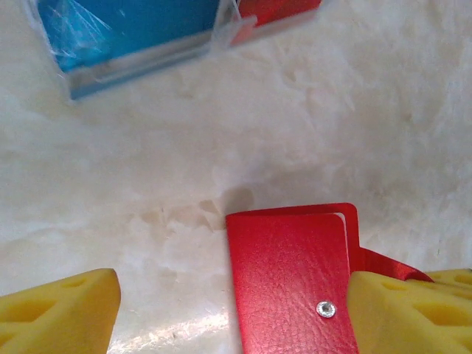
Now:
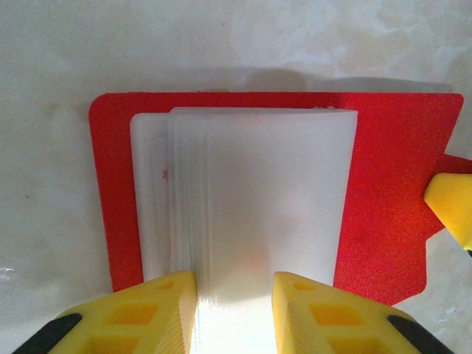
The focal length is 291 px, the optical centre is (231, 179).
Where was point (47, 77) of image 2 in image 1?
[130, 202]
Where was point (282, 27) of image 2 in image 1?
[237, 168]
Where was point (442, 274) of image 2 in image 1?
hidden
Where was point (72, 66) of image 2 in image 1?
[141, 196]
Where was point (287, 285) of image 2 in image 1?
moved
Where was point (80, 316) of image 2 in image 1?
on the gripper
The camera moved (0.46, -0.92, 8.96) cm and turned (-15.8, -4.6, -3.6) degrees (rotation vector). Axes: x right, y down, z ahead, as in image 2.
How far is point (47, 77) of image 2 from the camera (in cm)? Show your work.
In image 1: (130, 202)
Lens distortion: small
Corrected for the turn = (130, 202) rotated by (15.8, 4.6, 3.6) degrees = (155, 116)
Shift in x = 155 - 47 = 108 px
Pixels from centre = 155 - 231 = -76 px
Depth = (focal length * move right - pixels from centre * move ahead) / shift = (291 * 0.46 - (-76) * 8.96) / 108 = (133.86 - (-680.96)) / 108 = 814.82 / 108 = 7.5 cm
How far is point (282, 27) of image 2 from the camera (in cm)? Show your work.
In image 1: (237, 168)
Lens distortion: small
Corrected for the turn = (237, 168) rotated by (15.8, 4.6, 3.6) degrees = (265, 86)
Shift in y = 86 - 27 = 59 px
Pixels from centre = 86 - 179 = -93 px
Depth = (focal length * move down - pixels from centre * move ahead) / shift = (291 * (-0.92) - (-93) * 8.96) / 59 = (-267.72 - (-833.28)) / 59 = 565.56 / 59 = 9.6 cm
